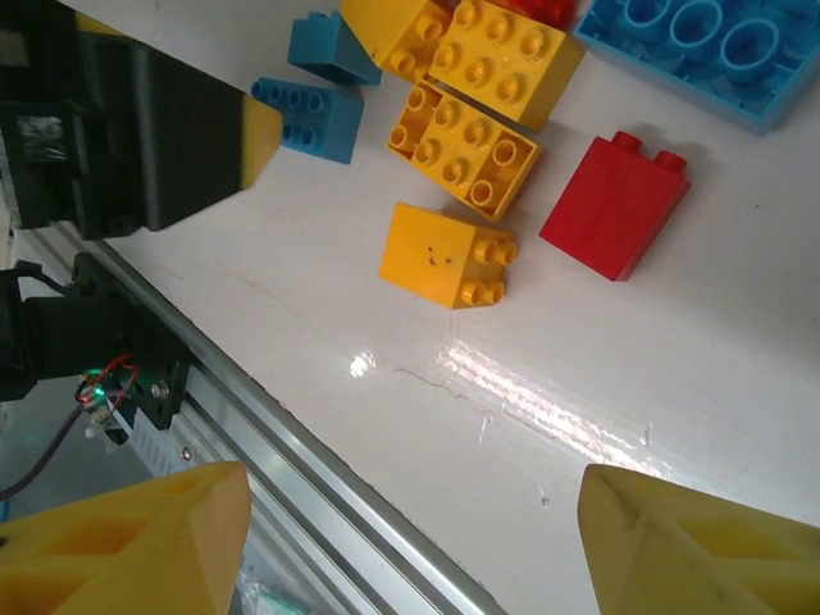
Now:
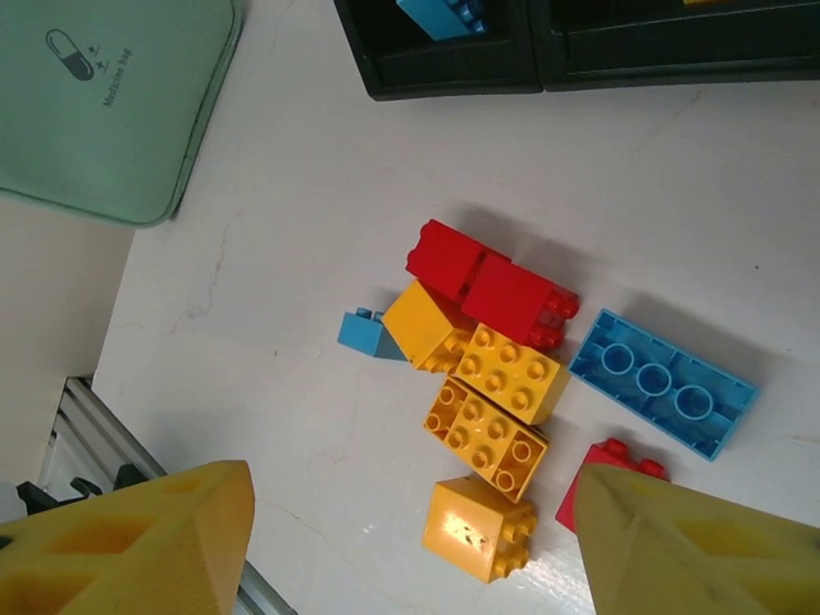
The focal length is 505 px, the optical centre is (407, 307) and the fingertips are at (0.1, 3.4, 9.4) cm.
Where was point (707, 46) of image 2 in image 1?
out of view
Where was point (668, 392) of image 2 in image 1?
[713, 37]
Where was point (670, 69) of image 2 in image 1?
out of view
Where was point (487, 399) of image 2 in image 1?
[466, 97]
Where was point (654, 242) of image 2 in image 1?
out of view
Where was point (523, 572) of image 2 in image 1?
[496, 308]
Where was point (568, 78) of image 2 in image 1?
out of view
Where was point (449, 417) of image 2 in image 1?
[418, 131]
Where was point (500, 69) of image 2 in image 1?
out of view
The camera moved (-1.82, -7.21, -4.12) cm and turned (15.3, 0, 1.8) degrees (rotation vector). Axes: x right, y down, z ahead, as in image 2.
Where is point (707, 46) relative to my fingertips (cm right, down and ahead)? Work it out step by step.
Match in image 1: out of view, so can't triangulate
Estimated depth ≈ 19.2 cm
Right of the camera ≈ 11.6 cm
Down from the camera ≈ -10.0 cm
Offset = (right, down, depth) - fingertips = (11.6, -10.0, 19.2) - (0.1, 3.4, 9.4) = (11.5, -13.4, 9.8) cm
Would closing now pinch that exact spot? no
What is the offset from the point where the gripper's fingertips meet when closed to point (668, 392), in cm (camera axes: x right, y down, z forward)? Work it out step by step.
Match in image 1: (713, 37)
Lens distortion: small
With the camera's turn undone = (713, 37) rotated by (-15.3, 0, -1.8) degrees = (677, 184)
Shift in y = 184 - 392 = -208 px
Pixels from centre = 184 - 307 = -123 px
Depth = (focal length · move down - pixels from centre · move ahead) / shift = (505 · (-7.21) - (-123) · (-4.12)) / (-208) = (-3641.05 - 506.76) / (-208) = -4147.81 / (-208) = 19.9 cm
Right of the camera = (x - centre x) · depth / focal length = (668 - 407) · 19.9 / 505 = 10.3 cm
Down from the camera = (y - centre y) · depth / focal length = (392 - 307) · 19.9 / 505 = 3.3 cm
Offset = (right, down, depth) - fingertips = (10.3, 3.3, 19.9) - (0.1, 3.4, 9.4) = (10.2, -0.1, 10.5) cm
Would closing now pinch that exact spot? no
